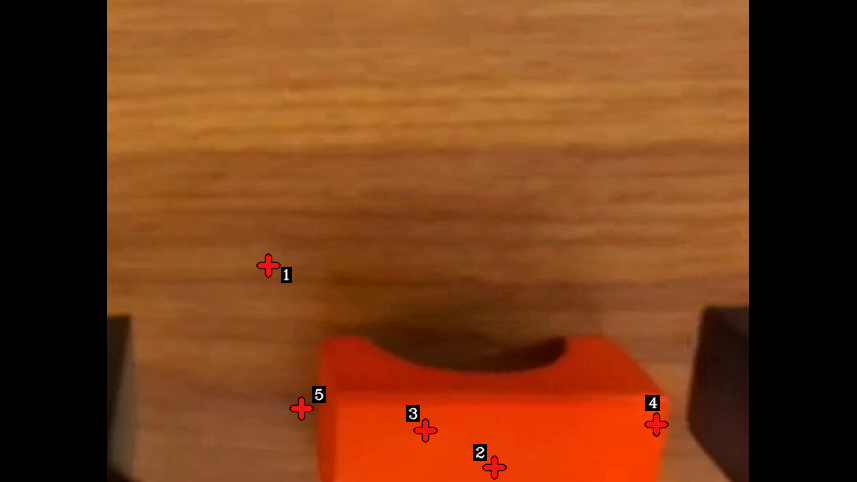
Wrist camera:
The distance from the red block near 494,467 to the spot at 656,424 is 2.9 cm.
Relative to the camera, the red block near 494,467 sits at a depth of 18.9 cm.
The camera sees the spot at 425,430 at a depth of 18.6 cm.
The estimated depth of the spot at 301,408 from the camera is 22.0 cm.
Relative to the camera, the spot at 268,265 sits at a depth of 21.0 cm.
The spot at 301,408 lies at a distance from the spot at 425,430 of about 4.3 cm.
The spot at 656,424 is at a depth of 19.0 cm.
